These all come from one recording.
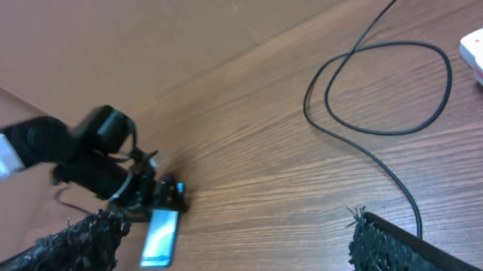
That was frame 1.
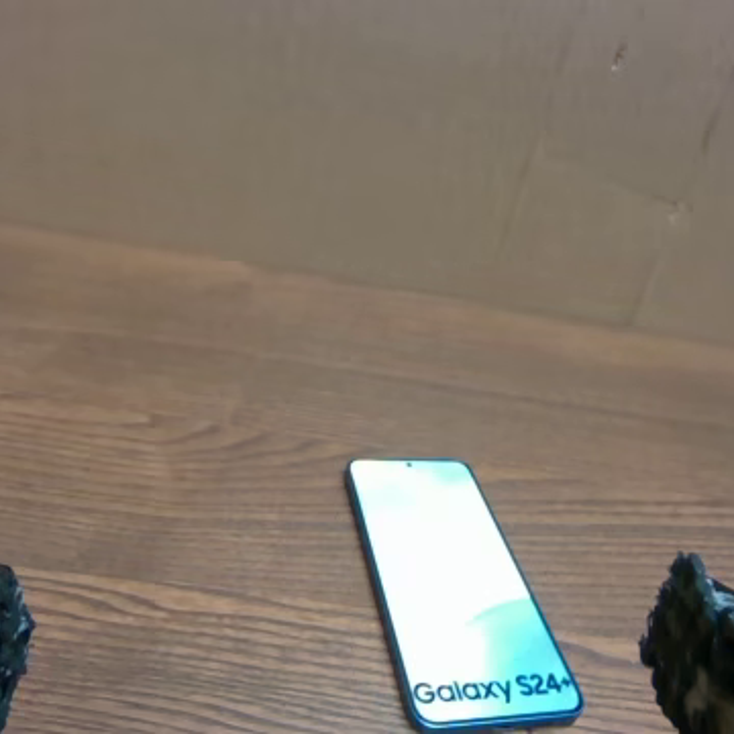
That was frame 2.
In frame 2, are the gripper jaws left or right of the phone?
Left.

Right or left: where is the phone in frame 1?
Left.

